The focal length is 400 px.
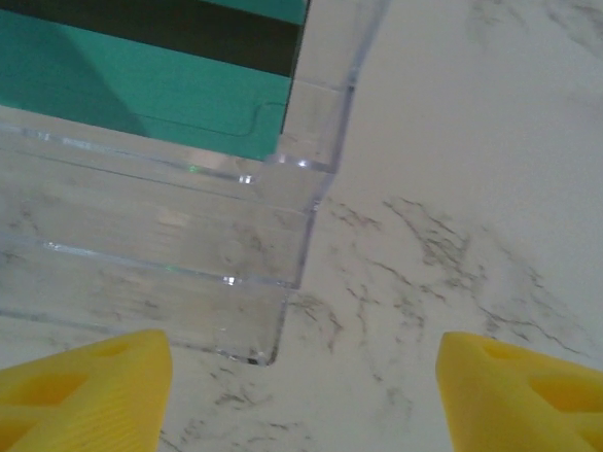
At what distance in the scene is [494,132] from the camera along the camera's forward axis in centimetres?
16.5

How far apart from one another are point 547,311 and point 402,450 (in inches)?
3.15

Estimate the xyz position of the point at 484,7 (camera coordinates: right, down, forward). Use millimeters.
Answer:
(77, -92, 169)

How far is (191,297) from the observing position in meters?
0.146

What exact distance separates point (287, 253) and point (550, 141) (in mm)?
120

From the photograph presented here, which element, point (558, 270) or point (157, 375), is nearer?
point (157, 375)

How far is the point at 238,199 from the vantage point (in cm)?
15.1

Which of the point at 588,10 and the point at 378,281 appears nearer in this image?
the point at 378,281

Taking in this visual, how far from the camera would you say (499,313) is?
0.159m

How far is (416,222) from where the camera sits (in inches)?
6.23

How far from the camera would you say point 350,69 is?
0.160m

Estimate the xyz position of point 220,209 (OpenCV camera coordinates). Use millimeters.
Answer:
(-30, -6, 150)

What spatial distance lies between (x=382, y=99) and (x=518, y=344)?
0.112m

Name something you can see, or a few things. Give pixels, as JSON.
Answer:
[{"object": "clear stand", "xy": [178, 239]}, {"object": "credit cards", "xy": [127, 74]}]

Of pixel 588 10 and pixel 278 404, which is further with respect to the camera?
pixel 588 10

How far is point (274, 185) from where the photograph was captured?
15.3cm

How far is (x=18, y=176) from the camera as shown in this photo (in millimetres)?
142

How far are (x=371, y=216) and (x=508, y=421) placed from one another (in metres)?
0.099
